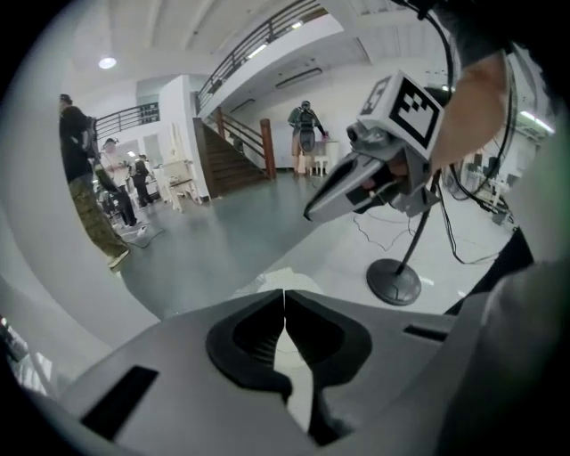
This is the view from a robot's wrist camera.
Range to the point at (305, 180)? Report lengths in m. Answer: 2.513 m
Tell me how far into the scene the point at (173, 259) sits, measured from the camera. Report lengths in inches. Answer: 30.5 in
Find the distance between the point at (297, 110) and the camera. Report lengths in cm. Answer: 208.4 cm
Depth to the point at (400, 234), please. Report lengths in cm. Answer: 101.3 cm
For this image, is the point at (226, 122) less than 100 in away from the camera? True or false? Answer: False
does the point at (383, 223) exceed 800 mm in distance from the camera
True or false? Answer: True
